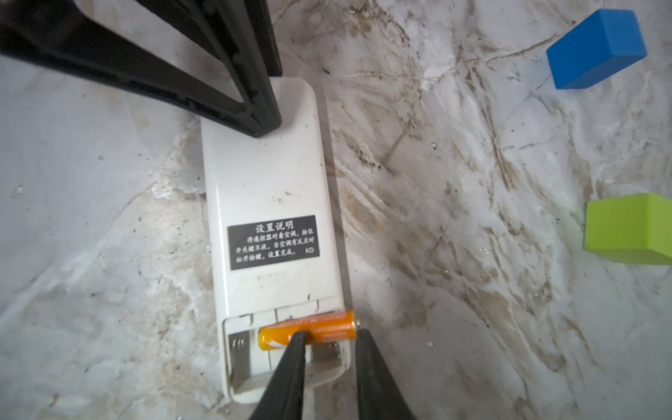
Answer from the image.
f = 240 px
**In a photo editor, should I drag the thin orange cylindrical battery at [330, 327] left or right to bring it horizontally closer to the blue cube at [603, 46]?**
right

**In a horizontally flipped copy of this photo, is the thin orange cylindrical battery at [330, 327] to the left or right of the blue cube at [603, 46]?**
right

